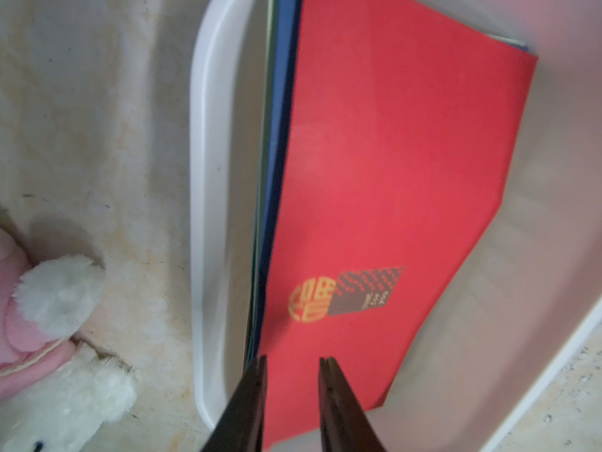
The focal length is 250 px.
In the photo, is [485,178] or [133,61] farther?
[133,61]

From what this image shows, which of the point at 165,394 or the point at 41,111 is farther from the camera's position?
the point at 165,394

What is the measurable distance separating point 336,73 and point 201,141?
0.05 metres

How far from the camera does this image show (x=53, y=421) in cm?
19.4

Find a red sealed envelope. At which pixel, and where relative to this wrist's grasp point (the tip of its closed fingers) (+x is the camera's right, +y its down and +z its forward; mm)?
(397,176), offset (41, -70, 10)

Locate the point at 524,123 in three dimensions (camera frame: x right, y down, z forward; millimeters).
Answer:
(104, -45, 118)

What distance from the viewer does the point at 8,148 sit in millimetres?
177

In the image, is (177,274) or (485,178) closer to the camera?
(485,178)

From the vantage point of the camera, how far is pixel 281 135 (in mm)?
85

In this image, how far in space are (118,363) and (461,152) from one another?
32.1cm

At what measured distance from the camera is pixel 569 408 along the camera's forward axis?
0.20 meters

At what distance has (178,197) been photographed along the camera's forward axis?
17.5cm

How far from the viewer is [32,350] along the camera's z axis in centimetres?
18.7

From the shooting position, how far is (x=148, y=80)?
14.9 cm

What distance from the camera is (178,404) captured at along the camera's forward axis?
0.26 metres

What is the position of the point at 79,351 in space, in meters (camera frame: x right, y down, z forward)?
(-0.204, 0.108, 0.229)

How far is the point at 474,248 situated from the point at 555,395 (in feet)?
0.54

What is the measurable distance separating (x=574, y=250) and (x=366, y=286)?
0.272ft
